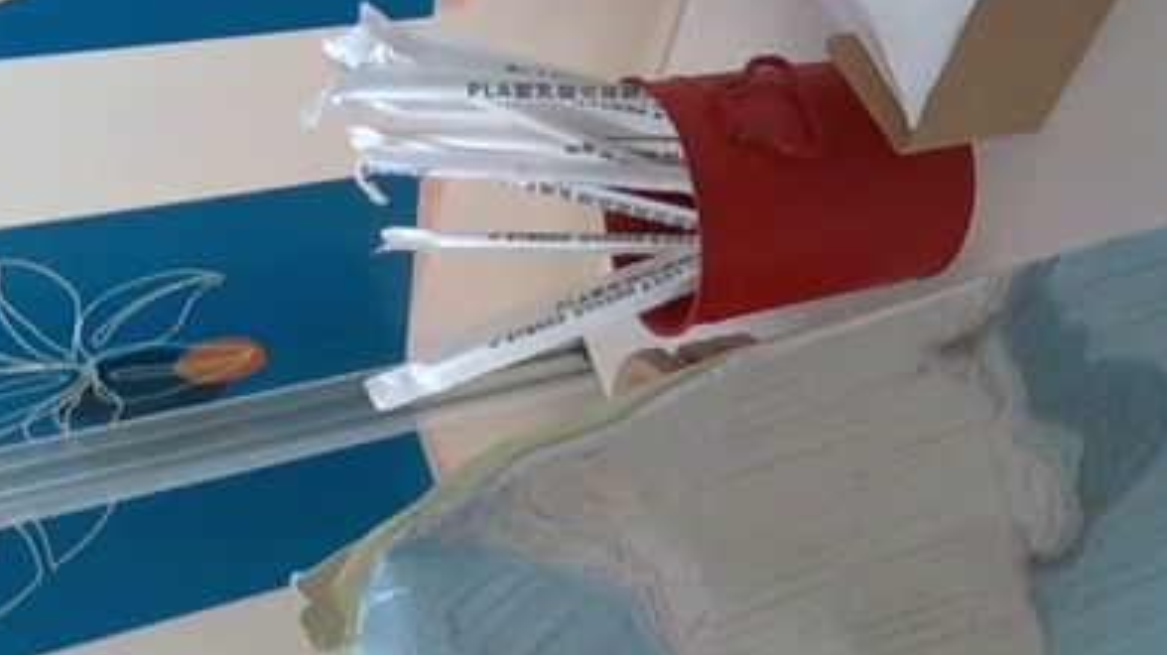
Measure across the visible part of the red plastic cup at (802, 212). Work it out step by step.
Physical span: about 9.0 cm
Opposite edges: (770, 58), (821, 300)
Span in pixels = sqrt((821 - 770)^2 + (300 - 58)^2) = 247 px
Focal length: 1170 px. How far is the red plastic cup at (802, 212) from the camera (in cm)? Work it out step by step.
Depth = focal length * physical span / span in pixels = 1170 * 9.0 / 247 = 42.6 cm
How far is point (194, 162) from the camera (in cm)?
63.1
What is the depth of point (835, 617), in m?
0.129
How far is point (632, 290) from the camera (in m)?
0.458
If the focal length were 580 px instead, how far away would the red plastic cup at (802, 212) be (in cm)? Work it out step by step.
Depth = focal length * physical span / span in pixels = 580 * 9.0 / 247 = 21.1 cm
